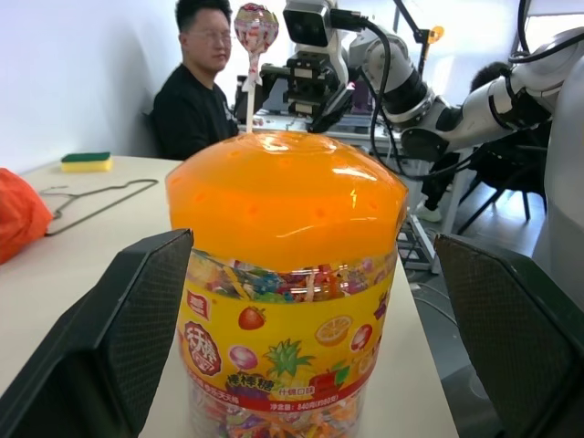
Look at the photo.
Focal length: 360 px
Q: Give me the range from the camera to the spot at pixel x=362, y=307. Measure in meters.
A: The depth is 0.170 m.
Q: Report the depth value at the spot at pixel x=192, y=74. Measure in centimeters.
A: It's about 119.6 cm away.
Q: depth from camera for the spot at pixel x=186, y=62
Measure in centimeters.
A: The depth is 117.8 cm.
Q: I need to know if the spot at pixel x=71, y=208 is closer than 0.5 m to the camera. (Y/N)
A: N
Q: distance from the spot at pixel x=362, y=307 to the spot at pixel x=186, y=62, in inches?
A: Best guess: 47.7 in.
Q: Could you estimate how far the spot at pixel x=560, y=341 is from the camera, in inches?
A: 2.3 in.
